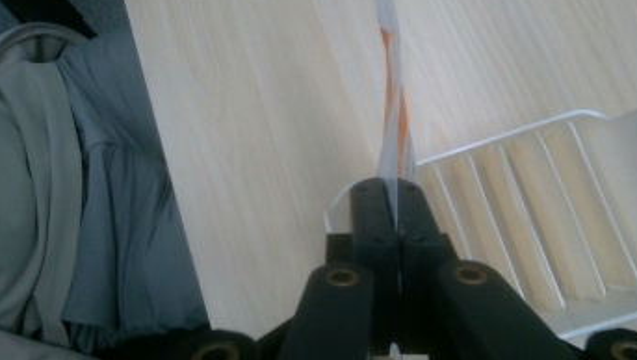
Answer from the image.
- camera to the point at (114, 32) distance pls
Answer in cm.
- The camera is 52.2 centimetres from the point at (114, 32).
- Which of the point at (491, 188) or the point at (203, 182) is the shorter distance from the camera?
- The point at (491, 188) is in front.
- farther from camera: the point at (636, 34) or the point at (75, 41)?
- That would be the point at (75, 41).
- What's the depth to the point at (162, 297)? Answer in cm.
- Estimated at 45.6 centimetres.
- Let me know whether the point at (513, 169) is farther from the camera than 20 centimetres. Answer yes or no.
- yes
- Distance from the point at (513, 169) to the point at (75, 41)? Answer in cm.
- Roughly 60.0 centimetres.
